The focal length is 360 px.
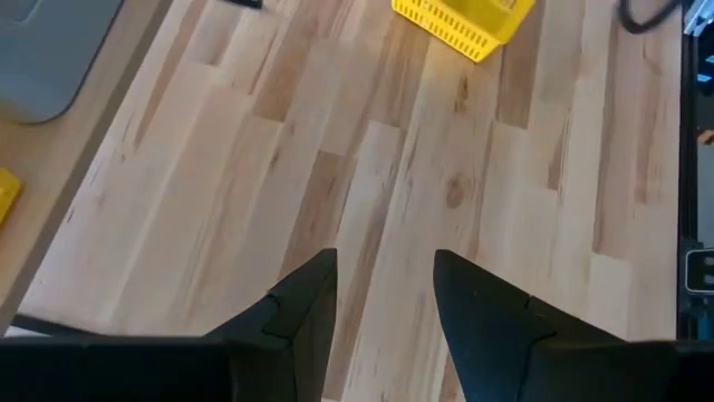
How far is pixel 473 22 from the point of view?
387 millimetres

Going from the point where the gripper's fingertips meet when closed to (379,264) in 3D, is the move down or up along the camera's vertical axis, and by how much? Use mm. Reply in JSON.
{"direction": "down", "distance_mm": 41}

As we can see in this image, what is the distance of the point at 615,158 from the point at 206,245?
462 millimetres

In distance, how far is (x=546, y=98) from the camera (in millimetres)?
430

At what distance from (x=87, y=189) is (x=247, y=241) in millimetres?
168

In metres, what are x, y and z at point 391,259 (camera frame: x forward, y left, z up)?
(0.365, -0.032, -0.056)

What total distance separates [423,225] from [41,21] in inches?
12.67

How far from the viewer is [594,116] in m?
0.430

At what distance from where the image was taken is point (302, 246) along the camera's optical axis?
0.361 metres

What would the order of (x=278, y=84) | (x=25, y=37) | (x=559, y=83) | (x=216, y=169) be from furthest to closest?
(x=559, y=83) > (x=278, y=84) > (x=216, y=169) > (x=25, y=37)

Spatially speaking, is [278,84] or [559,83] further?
[559,83]

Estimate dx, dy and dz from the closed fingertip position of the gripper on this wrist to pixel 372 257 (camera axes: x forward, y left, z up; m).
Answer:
(0.255, -0.002, -0.034)

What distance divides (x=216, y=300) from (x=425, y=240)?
0.213 metres

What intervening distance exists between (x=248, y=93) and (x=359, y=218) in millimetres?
186

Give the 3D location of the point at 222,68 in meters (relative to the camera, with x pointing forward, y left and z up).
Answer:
(0.404, 0.154, 0.152)

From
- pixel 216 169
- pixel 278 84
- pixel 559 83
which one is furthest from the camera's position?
pixel 559 83

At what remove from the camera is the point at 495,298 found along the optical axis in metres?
0.073

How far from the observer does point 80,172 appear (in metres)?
0.222

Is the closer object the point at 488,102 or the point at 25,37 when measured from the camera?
the point at 25,37

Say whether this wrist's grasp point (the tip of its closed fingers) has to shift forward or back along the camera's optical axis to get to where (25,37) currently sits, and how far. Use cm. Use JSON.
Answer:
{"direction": "forward", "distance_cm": 7.2}

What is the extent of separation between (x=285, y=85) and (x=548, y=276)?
35.0cm

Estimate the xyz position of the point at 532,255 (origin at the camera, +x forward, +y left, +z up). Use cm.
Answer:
(37.8, -18.2, -5.4)

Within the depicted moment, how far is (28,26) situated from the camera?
181 millimetres

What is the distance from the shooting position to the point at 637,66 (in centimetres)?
45.6

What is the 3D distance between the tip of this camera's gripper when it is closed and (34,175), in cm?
23.0

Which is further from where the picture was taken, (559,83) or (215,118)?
(559,83)

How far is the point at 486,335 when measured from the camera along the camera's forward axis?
74 millimetres
